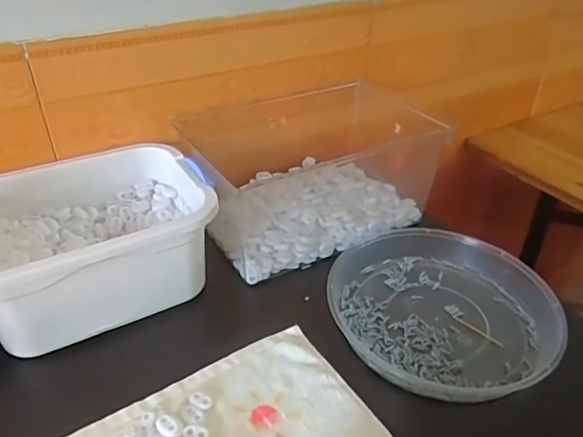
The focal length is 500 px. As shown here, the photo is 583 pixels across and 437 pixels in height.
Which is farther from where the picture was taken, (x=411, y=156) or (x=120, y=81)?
(x=411, y=156)

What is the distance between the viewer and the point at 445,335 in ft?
1.717

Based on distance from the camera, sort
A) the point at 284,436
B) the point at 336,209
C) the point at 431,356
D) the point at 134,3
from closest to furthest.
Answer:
1. the point at 284,436
2. the point at 431,356
3. the point at 336,209
4. the point at 134,3

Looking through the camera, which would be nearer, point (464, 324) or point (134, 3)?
point (464, 324)

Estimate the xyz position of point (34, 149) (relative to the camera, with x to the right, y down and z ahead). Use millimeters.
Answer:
(-291, -78, 565)

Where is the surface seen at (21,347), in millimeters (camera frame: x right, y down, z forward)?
(-262, 125, 483)

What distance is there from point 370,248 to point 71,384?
36.6 centimetres

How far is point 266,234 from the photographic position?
2.106 feet

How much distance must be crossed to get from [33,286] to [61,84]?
0.778ft

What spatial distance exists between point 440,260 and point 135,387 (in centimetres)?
39.4

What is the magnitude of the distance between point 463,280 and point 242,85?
37.1cm

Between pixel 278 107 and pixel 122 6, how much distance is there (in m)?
0.290

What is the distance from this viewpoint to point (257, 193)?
0.706m

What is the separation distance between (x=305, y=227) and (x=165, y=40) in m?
0.279

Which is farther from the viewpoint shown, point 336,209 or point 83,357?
point 336,209

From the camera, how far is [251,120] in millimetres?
689

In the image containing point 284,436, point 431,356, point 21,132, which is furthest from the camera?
point 21,132

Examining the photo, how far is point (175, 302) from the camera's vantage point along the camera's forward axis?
54.4cm

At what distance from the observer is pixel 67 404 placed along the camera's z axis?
20.64 inches

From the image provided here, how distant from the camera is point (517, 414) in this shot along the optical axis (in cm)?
51.2

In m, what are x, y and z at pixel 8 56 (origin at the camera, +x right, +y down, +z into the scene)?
(-0.291, -0.166, 0.512)

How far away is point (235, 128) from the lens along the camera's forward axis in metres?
0.686

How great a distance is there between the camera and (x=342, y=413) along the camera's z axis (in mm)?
441
